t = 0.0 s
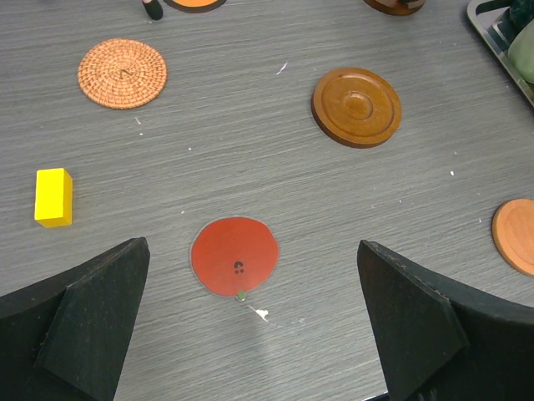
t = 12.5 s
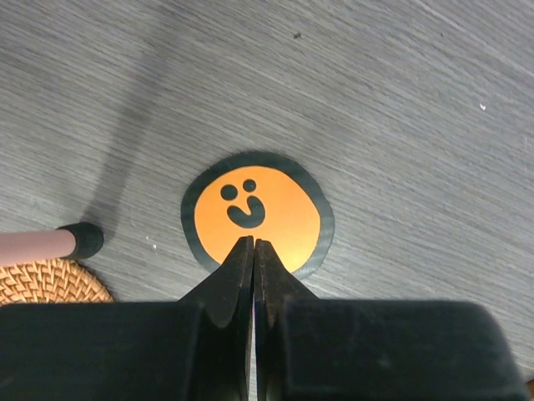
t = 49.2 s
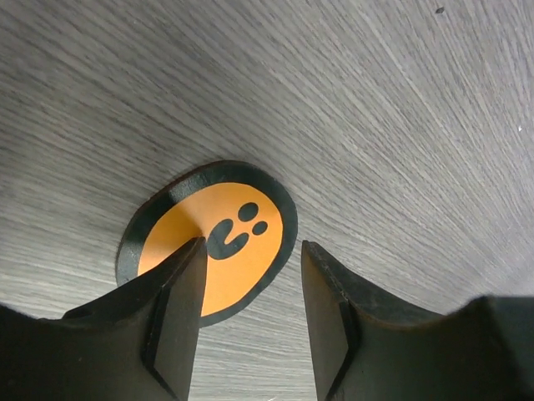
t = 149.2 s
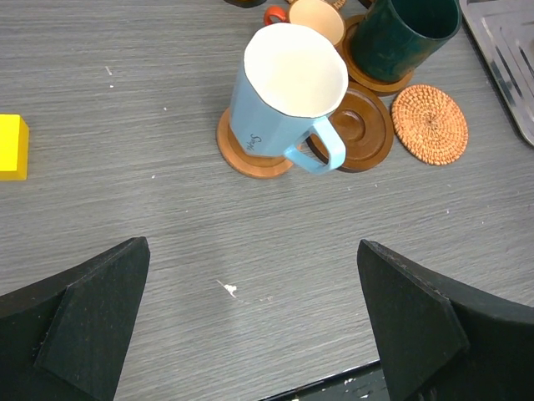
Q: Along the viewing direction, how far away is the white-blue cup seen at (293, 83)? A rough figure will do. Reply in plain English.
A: The estimated depth of the white-blue cup seen at (293, 83) from the camera is 27 centimeters.
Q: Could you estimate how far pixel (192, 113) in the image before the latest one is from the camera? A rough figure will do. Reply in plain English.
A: The distance from the camera to pixel (192, 113) in the image before the latest one is 12 centimeters.
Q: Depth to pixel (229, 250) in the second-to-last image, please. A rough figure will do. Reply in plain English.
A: The distance from the camera to pixel (229, 250) in the second-to-last image is 16 centimeters.
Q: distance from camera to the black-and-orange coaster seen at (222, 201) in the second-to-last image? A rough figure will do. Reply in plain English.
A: From where the picture was taken, the black-and-orange coaster seen at (222, 201) in the second-to-last image is about 14 centimeters away.
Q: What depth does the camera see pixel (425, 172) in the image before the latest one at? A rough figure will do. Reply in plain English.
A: Pixel (425, 172) in the image before the latest one sits 20 centimeters from the camera.
